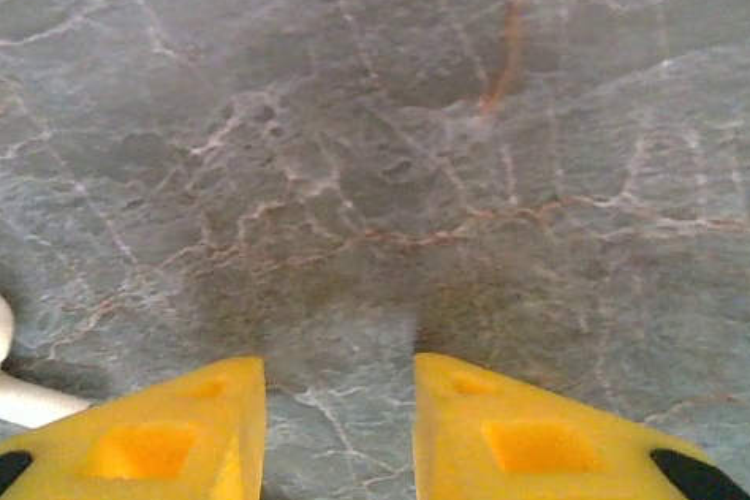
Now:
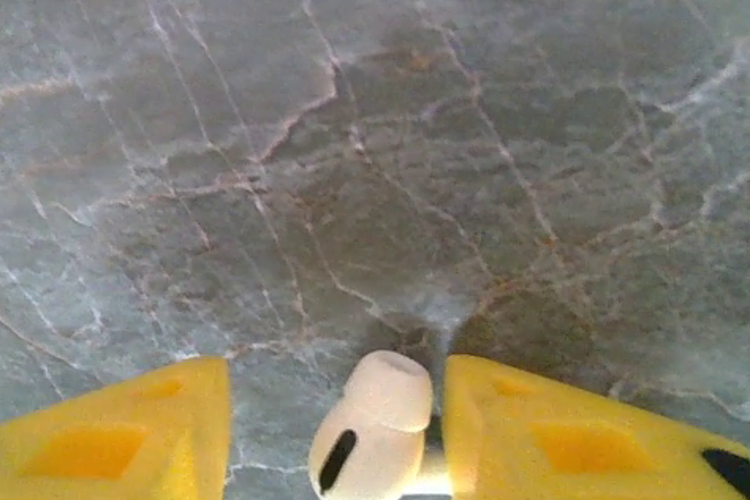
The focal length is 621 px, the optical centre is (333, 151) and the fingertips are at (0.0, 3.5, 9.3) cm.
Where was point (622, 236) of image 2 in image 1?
[186, 258]
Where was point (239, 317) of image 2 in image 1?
out of view
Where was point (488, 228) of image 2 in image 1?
[81, 253]
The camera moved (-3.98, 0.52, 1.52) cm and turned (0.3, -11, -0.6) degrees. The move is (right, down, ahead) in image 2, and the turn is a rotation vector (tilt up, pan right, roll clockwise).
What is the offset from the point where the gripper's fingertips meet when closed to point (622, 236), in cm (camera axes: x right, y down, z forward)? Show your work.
In image 1: (186, 258)
Lens distortion: small
Without the rotation = (186, 258) rotated by (-0.3, 11, 0.6) degrees = (307, 258)
Shift in x = 307 − 622 = -315 px
Pixels from centre = 307 − 333 = -26 px
Depth = (focal length × move right − pixels from centre × move ahead) / shift = (621 × (-3.98) − (-26) × 1.52) / (-315) = (-2471.58 − (-39.52)) / (-315) = -2432.06 / (-315) = 7.7 cm
Right of the camera = (x − centre x) × depth / focal length = (622 − 333) × 7.7 / 621 = 3.6 cm
Down from the camera = (y − centre y) × depth / focal length = (236 − 151) × 7.7 / 621 = 1.1 cm
Offset = (right, down, depth) − fingertips = (3.6, 1.1, 7.7) − (0.0, 3.5, 9.3) = (3.6, -2.4, -1.6) cm
If I closed now, would that point be between the fingertips? no
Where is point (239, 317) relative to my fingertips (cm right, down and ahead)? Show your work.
In image 1: out of view, so can't triangulate
Depth ≈ 10.1 cm
Right of the camera = (x − centre x) × depth / focal length = (239 − 333) × 10.1 / 621 = -1.5 cm
Down from the camera = (y − centre y) × depth / focal length = (317 − 151) × 10.1 / 621 = 2.7 cm
Offset = (right, down, depth) − fingertips = (-1.5, 2.7, 10.1) − (0.0, 3.5, 9.3) = (-1.5, -0.8, 0.8) cm
If I closed now, would that point be between the fingertips? maybe
